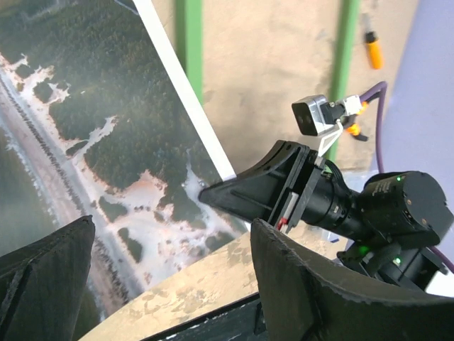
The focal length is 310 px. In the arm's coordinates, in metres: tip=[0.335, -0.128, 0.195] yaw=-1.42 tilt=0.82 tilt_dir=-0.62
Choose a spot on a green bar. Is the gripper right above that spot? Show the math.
Green bar: pixel (194, 62)
Going straight down, the gripper lands at: (70, 158)
Gap right in the image ≈ 0.130 m
Gap up in the image ≈ 0.086 m
Image right, in the arm's axes = (cos(yaw), sin(yaw)) = (cos(-1.42), sin(-1.42)) = (0.150, -0.989)
Image up, in the arm's axes = (-sin(yaw), cos(yaw)) = (0.989, 0.150)
Move = gap right × image right + gap up × image up = 0.130 × (0.150, -0.989) + 0.086 × (0.989, 0.150) = (0.105, -0.116) m
Target = tip + move = (0.335, -0.128) + (0.105, -0.116) = (0.440, -0.244) m
Length of the move = √(0.105² + (-0.116)²) = 0.156 m
Lined up (within 0.02 m)? 0.156 ≥ 0.02, so no
